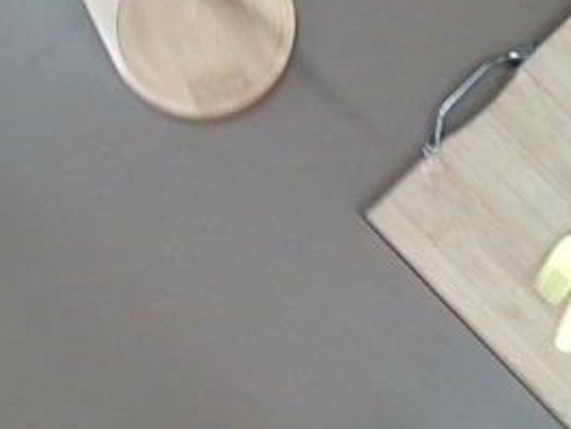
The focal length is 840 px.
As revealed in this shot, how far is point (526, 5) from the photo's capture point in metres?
0.629

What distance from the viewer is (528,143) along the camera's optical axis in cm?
60.5

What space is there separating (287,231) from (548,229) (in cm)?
18.4

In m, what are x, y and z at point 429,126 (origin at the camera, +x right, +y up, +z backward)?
(0.104, 0.064, -0.617)

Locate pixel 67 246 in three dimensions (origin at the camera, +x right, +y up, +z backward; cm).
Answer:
(-15.7, -2.3, -59.4)

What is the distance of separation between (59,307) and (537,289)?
13.37 inches

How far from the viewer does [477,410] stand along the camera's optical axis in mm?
603

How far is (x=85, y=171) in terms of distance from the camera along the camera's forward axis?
0.599m

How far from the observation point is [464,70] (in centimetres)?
62.2

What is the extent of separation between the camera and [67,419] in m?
0.584

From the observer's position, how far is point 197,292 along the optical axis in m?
0.597

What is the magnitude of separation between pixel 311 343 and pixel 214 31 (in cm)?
23.5

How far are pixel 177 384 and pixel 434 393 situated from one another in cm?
18.3

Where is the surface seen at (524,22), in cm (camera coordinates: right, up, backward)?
(17.6, 14.1, -62.8)

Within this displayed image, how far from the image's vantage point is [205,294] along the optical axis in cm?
59.7

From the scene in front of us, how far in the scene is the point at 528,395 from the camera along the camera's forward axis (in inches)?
23.83

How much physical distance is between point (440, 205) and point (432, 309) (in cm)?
7.5

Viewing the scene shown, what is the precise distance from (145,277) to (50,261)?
0.069 m
